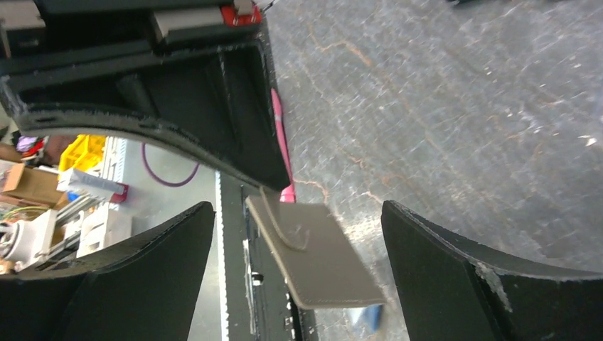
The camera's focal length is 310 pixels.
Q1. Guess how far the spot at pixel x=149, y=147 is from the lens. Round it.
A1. 76 cm

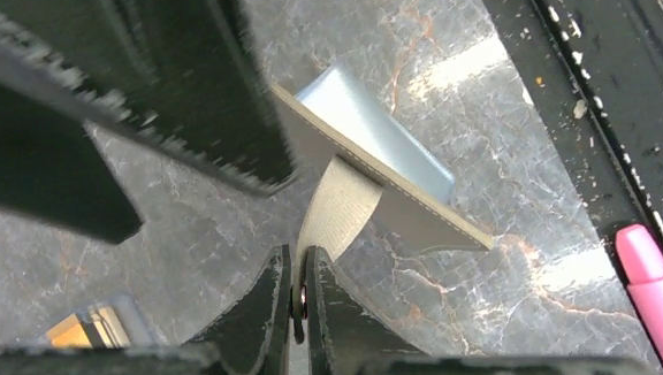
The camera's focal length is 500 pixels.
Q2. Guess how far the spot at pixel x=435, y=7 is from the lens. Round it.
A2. 36 cm

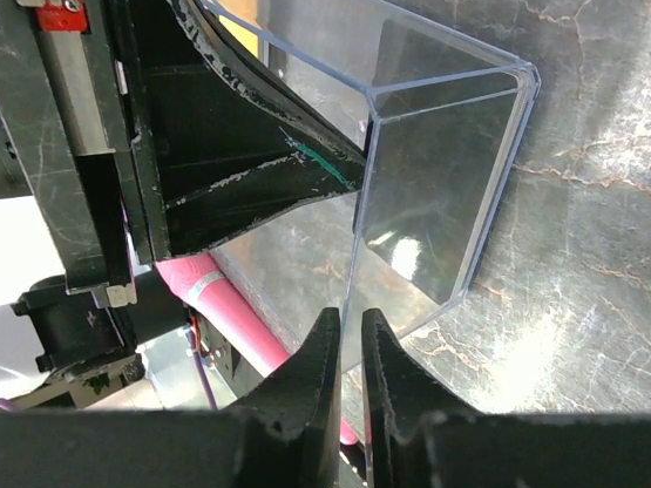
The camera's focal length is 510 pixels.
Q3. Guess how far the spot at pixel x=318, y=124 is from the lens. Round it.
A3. 17 cm

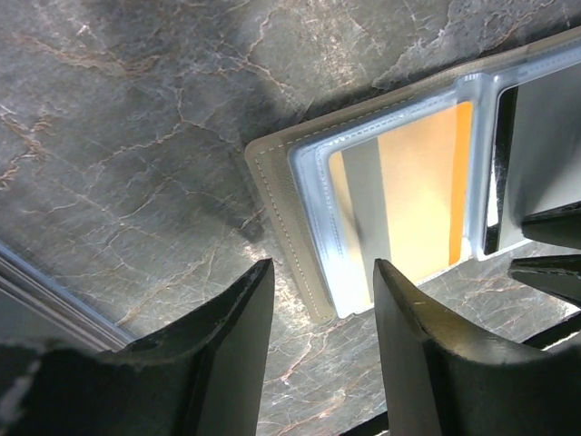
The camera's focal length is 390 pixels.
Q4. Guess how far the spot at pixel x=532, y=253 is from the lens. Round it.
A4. 21 cm

